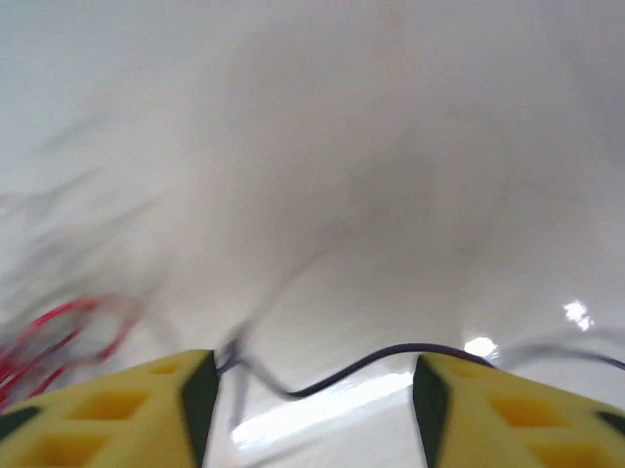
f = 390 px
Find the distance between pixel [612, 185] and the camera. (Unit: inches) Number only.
4.4
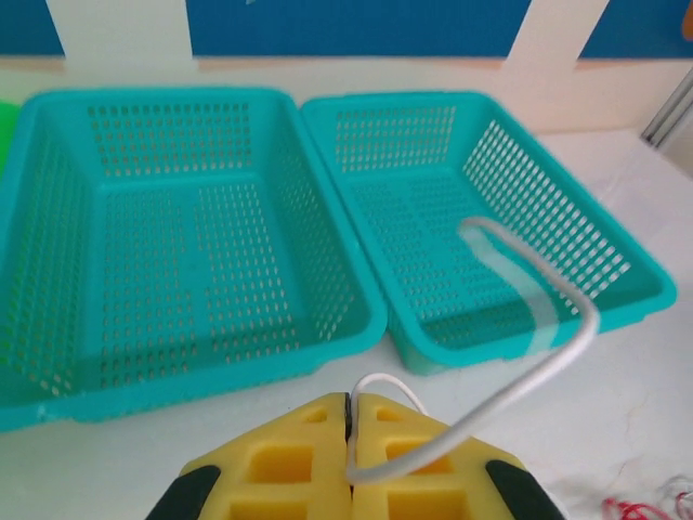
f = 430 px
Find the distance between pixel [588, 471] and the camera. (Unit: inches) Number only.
14.1
